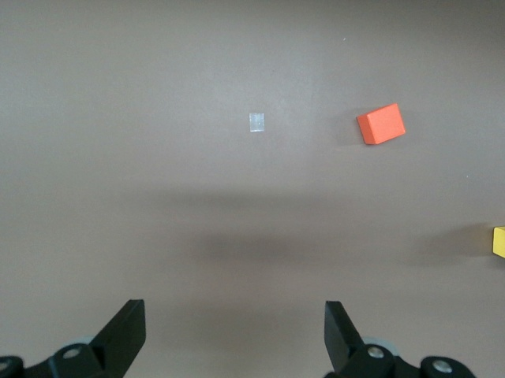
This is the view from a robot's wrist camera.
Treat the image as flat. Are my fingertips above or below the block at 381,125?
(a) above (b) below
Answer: b
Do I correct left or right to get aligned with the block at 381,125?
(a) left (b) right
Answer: b
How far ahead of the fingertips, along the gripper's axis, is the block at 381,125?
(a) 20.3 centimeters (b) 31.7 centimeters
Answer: b
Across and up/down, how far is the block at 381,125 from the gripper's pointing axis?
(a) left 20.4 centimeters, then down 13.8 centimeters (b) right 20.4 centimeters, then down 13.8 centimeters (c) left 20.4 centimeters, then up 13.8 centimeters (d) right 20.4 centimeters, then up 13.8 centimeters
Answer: d
